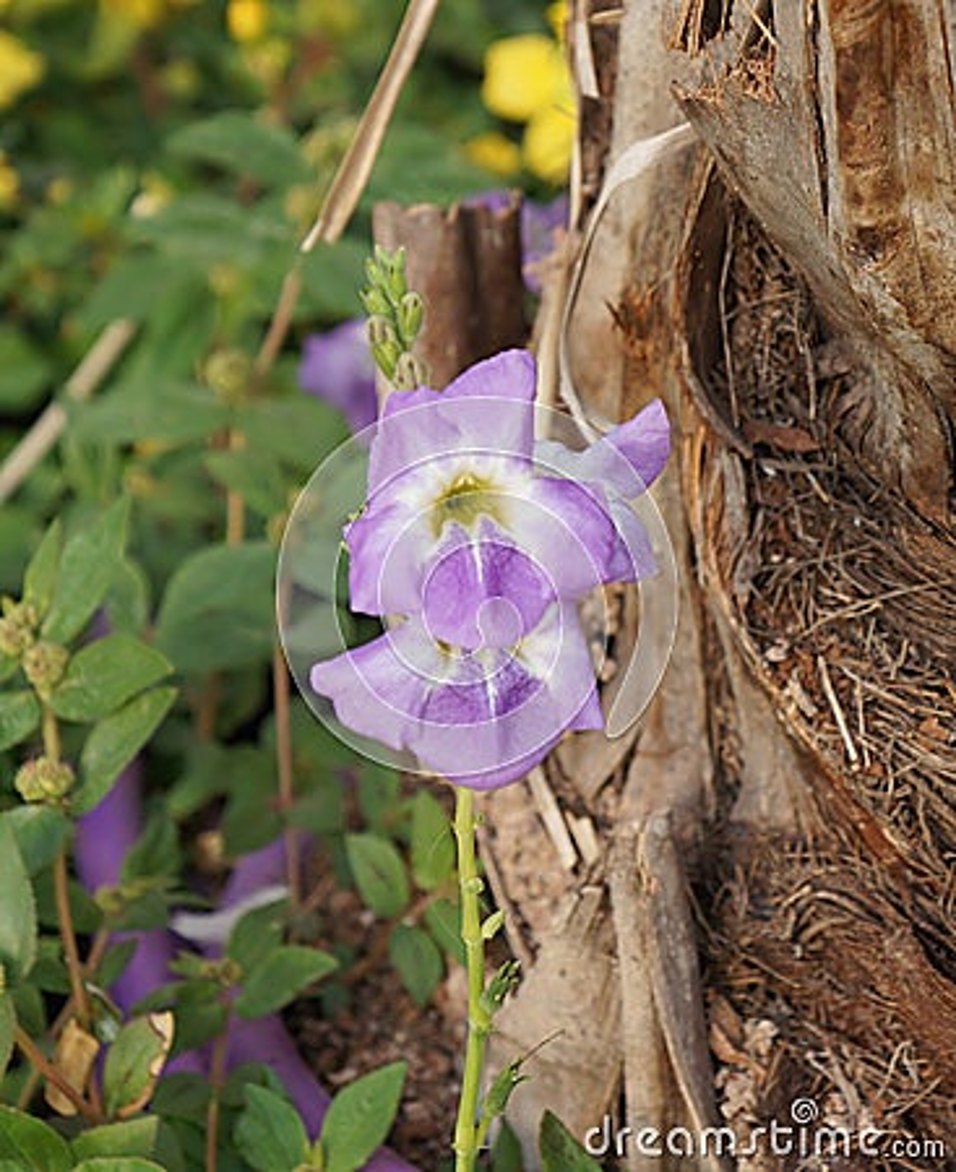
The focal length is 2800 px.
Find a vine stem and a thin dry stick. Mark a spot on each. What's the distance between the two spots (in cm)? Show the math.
Vine stem: at (66, 889), depth: about 27.4 cm
Thin dry stick: at (53, 1076), depth: about 26.1 cm
Offset in the image plane: about 1.6 cm
Depth offset = 27.4 - 26.1 = 1.3 cm
Distance = sqrt(offset in the image plane^2 + depth offset^2) = sqrt(1.6^2 + 1.3^2) = 2.1 cm
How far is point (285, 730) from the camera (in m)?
0.311
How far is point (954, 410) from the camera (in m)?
0.231
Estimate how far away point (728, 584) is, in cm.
25.1
